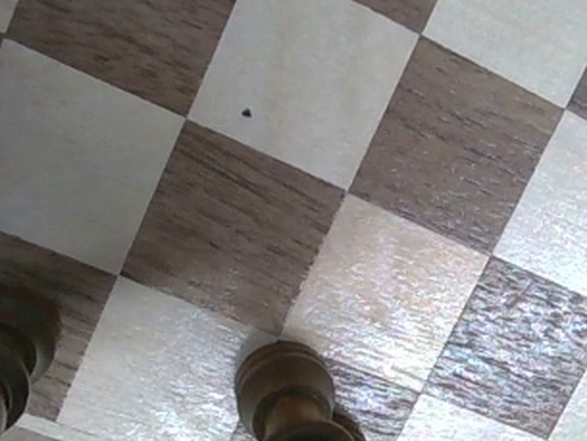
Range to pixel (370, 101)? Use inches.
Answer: 5.2 in.
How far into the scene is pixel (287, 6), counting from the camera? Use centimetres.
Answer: 12.6 cm.
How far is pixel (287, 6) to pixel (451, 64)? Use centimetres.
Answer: 3.0 cm.
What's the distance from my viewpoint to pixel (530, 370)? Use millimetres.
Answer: 147 mm.
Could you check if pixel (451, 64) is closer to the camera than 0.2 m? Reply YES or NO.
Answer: YES.
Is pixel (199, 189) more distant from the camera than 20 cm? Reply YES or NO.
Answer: NO.
